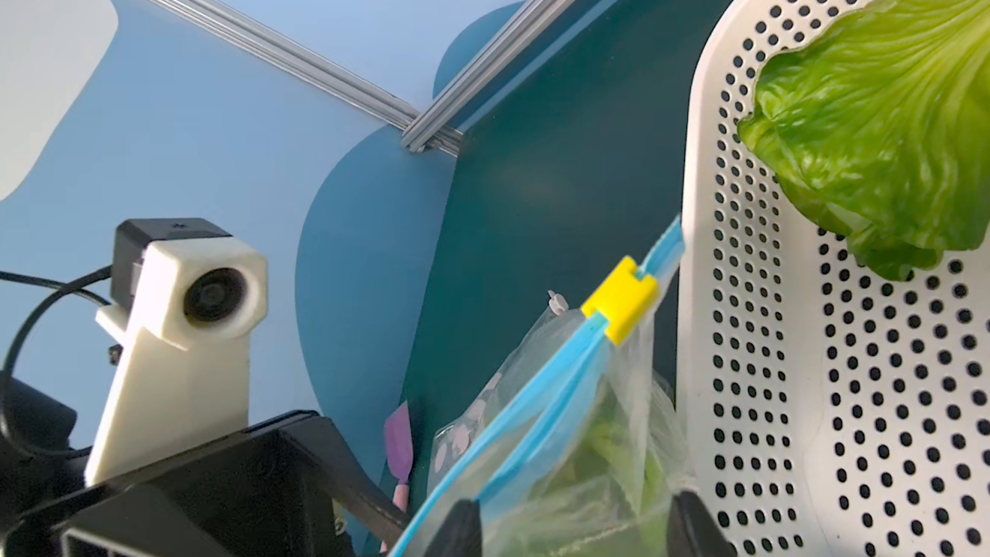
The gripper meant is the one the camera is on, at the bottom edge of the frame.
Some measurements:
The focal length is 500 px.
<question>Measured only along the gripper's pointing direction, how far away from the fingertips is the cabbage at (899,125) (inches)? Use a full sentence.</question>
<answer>Counting only the direction the gripper points, the cabbage at (899,125) is ahead of the jaw tips by 5.6 in.</answer>
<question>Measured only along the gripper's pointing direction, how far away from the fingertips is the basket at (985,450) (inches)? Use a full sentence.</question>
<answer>Counting only the direction the gripper points, the basket at (985,450) is ahead of the jaw tips by 4.0 in.</answer>
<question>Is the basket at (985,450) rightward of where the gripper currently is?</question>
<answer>Yes.</answer>
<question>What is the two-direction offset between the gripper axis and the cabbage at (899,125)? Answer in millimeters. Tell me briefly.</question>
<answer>Move 133 mm right and 37 mm up.</answer>
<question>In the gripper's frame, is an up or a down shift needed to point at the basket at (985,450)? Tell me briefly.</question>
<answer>It's down.</answer>
